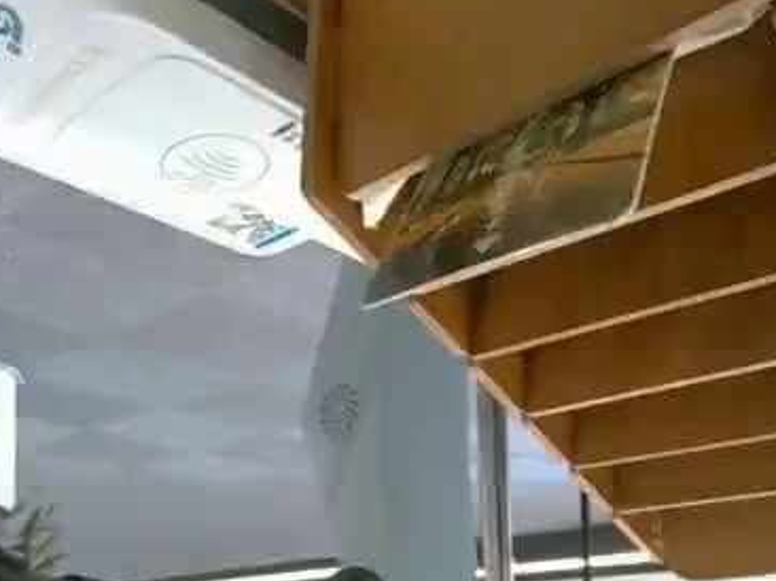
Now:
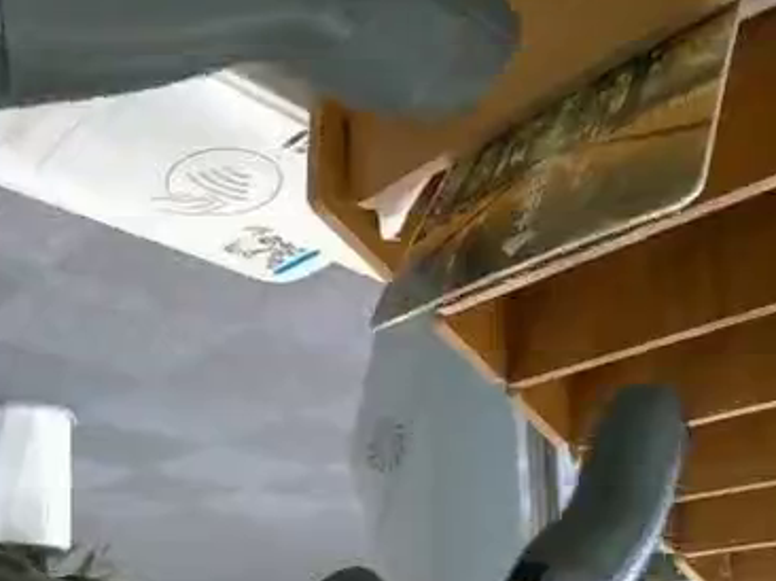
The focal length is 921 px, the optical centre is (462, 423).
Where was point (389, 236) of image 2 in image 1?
[370, 224]
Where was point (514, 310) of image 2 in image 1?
[477, 290]
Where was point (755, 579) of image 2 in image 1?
[681, 534]
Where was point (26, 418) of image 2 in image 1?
out of view
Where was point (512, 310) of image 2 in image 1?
[475, 290]
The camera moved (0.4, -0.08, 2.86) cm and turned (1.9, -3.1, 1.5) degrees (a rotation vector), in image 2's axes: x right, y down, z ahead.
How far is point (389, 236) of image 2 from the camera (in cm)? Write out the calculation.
Same point in image 1: (370, 224)
Lens distortion: small
With the camera's turn undone = (370, 224) rotated by (-1.9, 3.1, -1.5) degrees = (416, 258)
Parallax in x = 416 - 389 = 27 px
Pixels from centre = 416 - 462 = -46 px
Depth = (focal length · move right - pixels from centre · move ahead) / parallax = (921 · 0.4 - (-46) · 2.86) / 27 = (368.4 - (-131.56)) / 27 = 499.96 / 27 = 18.5 cm
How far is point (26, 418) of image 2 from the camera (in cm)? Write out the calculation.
Same point in image 1: out of view, so can't triangulate
Estimated depth ≈ 280.5 cm
